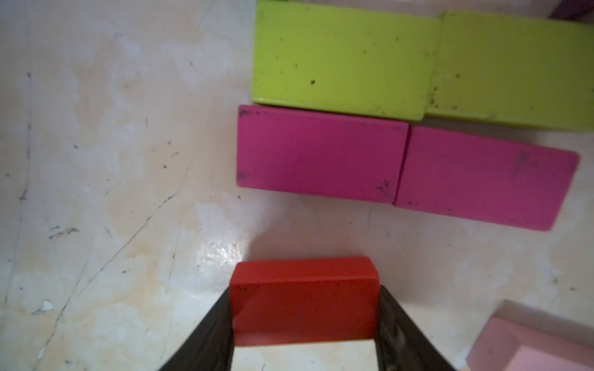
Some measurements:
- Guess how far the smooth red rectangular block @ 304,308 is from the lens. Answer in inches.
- 3.4 inches
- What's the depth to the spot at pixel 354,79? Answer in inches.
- 2.8 inches
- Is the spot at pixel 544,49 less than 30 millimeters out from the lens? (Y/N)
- N
